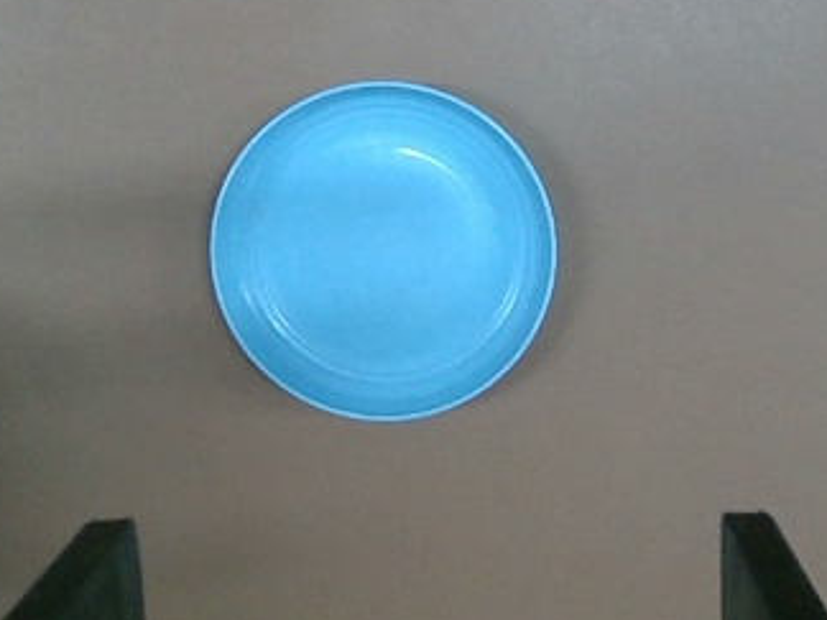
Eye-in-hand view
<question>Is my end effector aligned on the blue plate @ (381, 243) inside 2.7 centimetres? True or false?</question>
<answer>False</answer>
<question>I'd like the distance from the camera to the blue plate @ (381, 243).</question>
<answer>Around 58.4 centimetres</answer>
